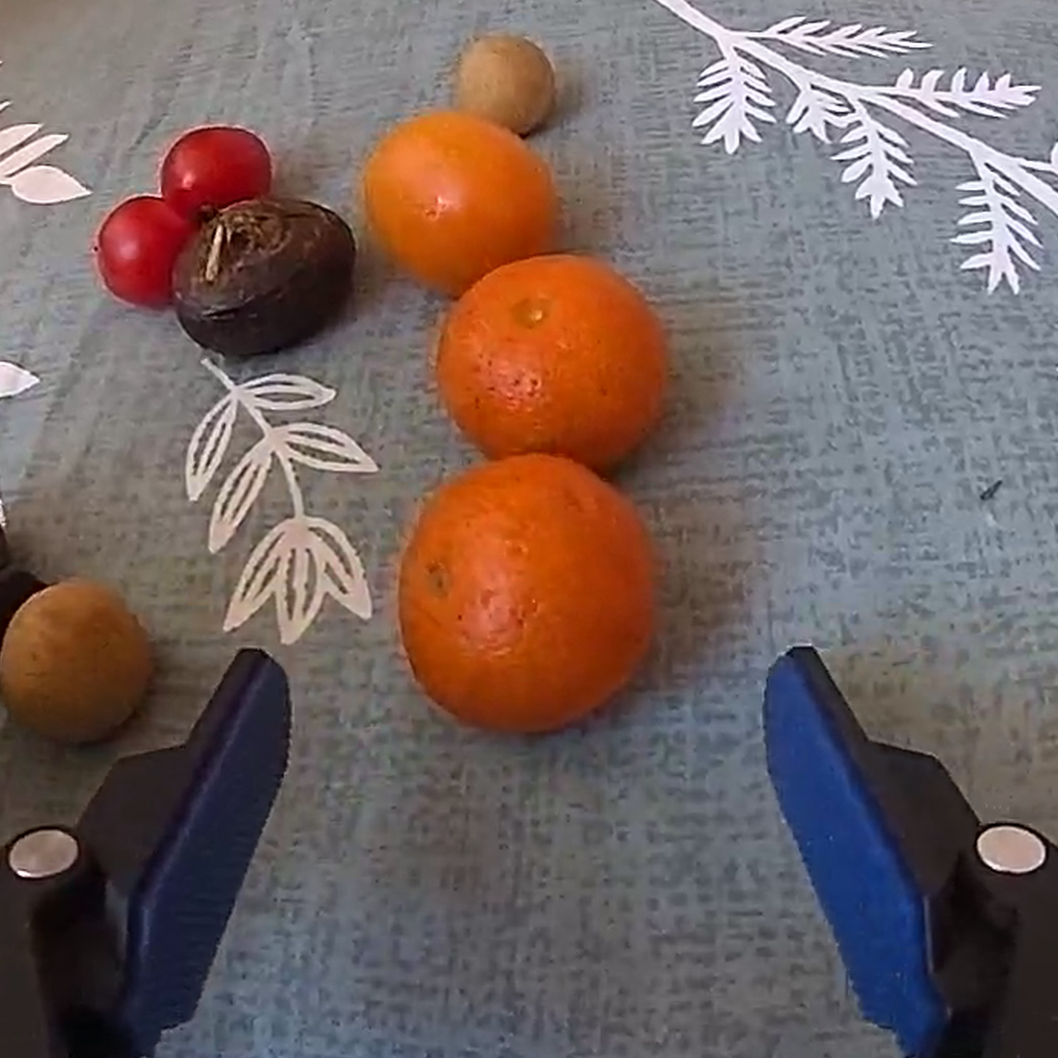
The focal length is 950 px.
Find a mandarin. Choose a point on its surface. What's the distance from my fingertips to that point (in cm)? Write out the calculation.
Where the fingertips would meet: at (525, 692), depth ≈ 12.9 cm
Mandarin: at (526, 595), depth ≈ 11.8 cm
Forward = object depth − fingertip depth = 11.8 − 12.9 = -1.1 cm
Right of the fingertips ≈ 0.0 cm
Down from the fingertips ≈ -1.6 cm
Distance = √(forward² + right² + down²) = √((-1.1)² + 0.0² + (-1.6)²) = 1.9 cm
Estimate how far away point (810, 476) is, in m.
0.155
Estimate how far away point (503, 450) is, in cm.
15.4
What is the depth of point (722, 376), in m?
0.173
